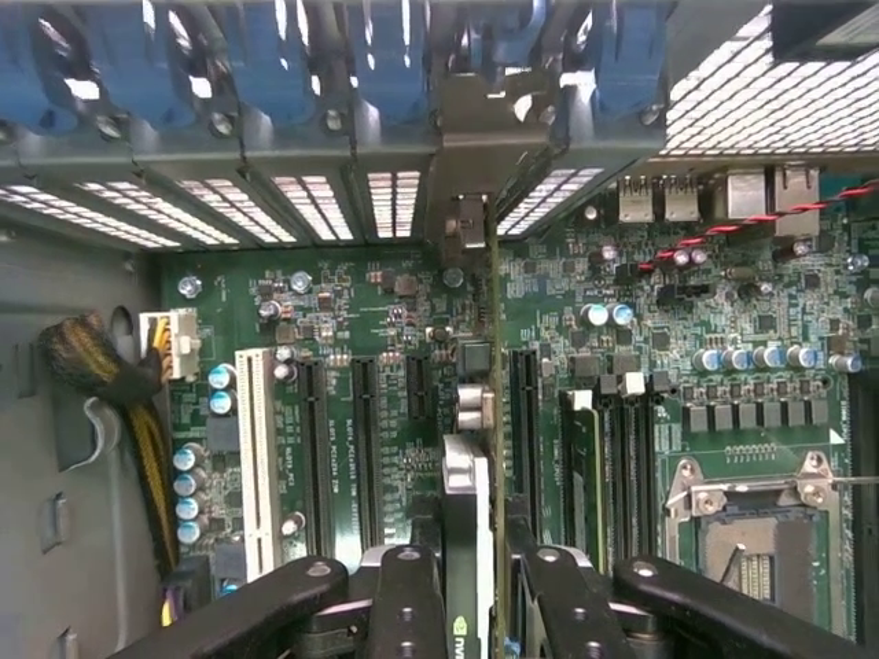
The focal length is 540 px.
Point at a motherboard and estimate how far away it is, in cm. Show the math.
Location: (676, 404)
Endpoints: (198, 376), (849, 421)
Size in pixels = sqrt((849 - 198)^2 + (421 - 376)^2) = 653 px
Actual size ≈ 26.8 cm
Depth = focal length * actual size / size in pixels = 540 * 26.8 / 653 = 22.2 cm
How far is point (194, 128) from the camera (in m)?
0.100
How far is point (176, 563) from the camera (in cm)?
20.4
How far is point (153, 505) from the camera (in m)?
0.197
